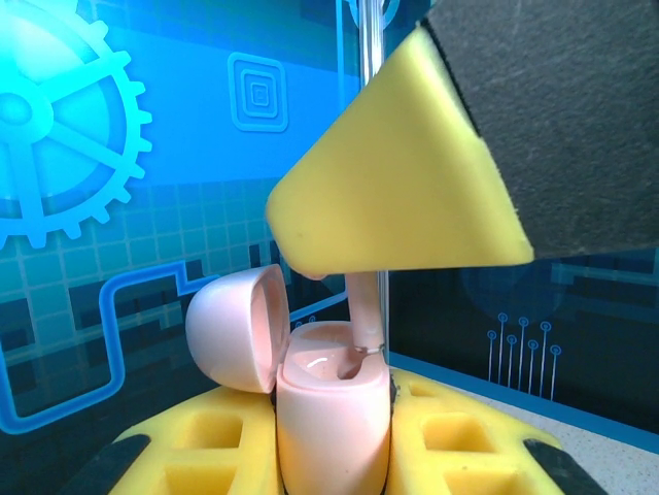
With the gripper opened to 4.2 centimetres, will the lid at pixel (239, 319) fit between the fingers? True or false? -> True
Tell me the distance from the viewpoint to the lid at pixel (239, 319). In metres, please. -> 0.068 metres from the camera.
